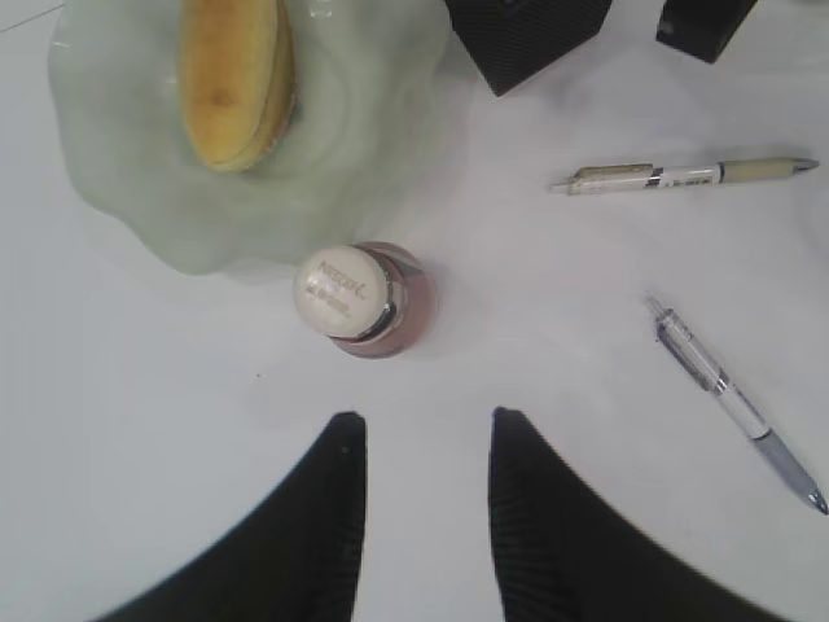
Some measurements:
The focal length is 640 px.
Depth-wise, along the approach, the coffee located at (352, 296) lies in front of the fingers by 10.0 centimeters.
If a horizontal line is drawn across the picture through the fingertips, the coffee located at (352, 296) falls above it.
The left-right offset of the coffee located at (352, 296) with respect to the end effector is 2.4 centimeters left.
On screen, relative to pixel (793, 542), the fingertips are higher.
